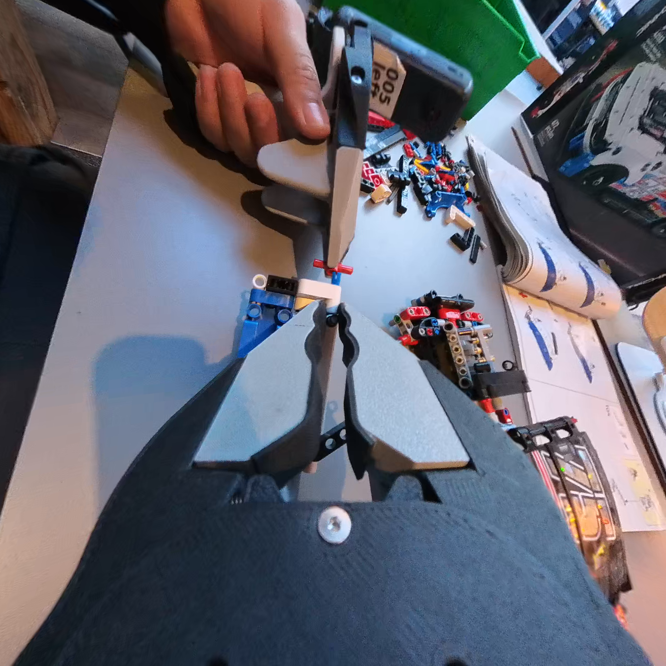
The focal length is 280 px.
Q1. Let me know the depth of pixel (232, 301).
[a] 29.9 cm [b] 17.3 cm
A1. b

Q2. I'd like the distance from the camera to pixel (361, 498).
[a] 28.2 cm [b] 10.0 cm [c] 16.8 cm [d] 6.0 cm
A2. c

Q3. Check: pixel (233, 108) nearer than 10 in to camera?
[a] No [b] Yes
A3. b

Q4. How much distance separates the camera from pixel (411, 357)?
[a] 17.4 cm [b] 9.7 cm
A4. b

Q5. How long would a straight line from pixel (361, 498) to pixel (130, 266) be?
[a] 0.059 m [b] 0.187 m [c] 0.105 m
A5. b

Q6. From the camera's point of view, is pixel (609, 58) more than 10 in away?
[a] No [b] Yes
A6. b

